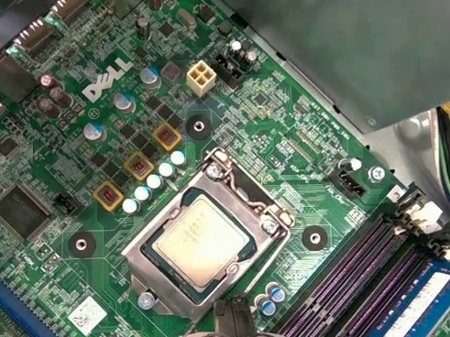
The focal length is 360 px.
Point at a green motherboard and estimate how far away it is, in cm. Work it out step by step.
Pixel: (279, 135)
Endpoints: (31, 309), (265, 52)
Size in the image = √((265 - 31)² + (309 - 52)²) = 348 px
True size ≈ 15.9 cm
Distance = focal length × true size / size in the image = 360 × 15.9 / 348 = 16.4 cm
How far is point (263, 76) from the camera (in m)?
0.176
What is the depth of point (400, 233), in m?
0.166
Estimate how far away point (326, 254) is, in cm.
16.9
